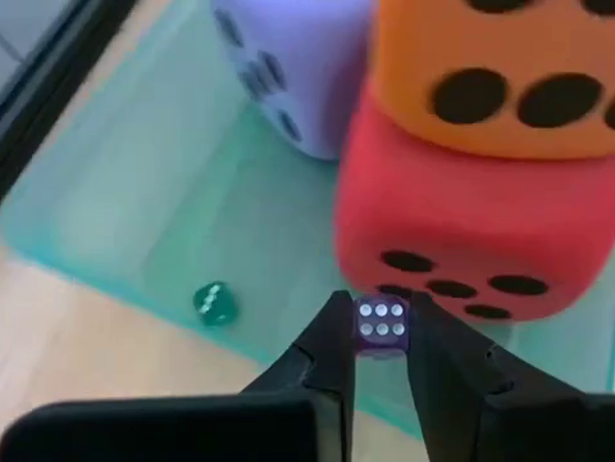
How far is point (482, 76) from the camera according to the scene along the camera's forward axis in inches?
3.13

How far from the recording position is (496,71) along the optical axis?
7.8 cm

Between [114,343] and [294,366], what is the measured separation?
14.9 cm

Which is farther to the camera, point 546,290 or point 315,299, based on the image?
point 315,299

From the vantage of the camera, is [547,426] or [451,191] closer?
[547,426]

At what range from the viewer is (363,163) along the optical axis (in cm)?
11.4

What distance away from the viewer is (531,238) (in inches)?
3.94

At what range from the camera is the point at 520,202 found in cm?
10.0

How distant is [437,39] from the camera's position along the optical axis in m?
0.08

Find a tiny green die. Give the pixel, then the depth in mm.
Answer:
[214,304], 186 mm

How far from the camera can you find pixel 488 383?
0.06m

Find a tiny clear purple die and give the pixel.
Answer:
(381, 325)

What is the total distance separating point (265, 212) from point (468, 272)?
112mm

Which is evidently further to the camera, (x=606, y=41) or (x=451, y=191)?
(x=451, y=191)

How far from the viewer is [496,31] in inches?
2.78

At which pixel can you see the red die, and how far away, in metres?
(468, 231), 0.105 metres

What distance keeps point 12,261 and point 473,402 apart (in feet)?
0.74

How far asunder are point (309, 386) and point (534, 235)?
7.2 cm

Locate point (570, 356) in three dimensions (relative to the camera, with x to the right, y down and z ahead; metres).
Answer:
(0.108, 0.051, 0.160)

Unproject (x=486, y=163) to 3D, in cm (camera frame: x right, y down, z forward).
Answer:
(4.5, -1.7, 10.2)
